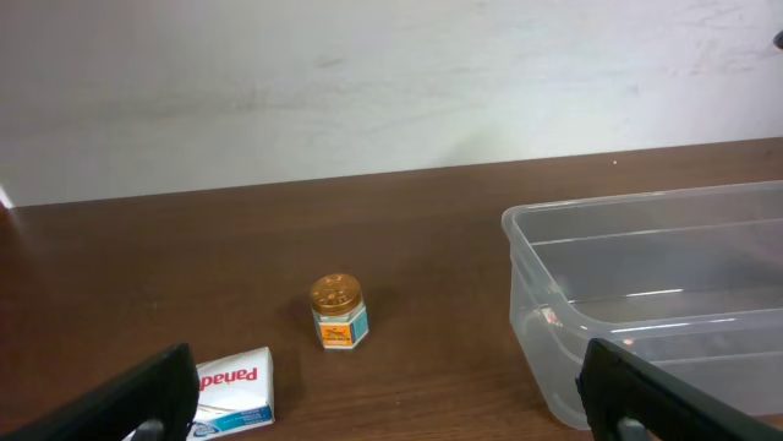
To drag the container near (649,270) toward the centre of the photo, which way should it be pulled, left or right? left
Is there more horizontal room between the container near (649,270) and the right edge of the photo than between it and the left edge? no
